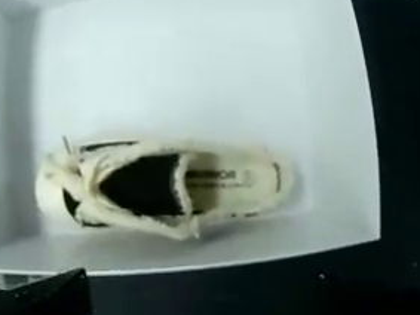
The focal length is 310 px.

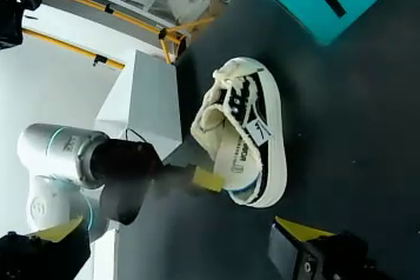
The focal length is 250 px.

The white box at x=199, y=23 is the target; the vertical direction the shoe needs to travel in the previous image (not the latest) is up.
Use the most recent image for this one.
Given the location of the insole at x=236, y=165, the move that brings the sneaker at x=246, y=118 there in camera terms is 13 mm left, 63 mm down and 5 mm forward.
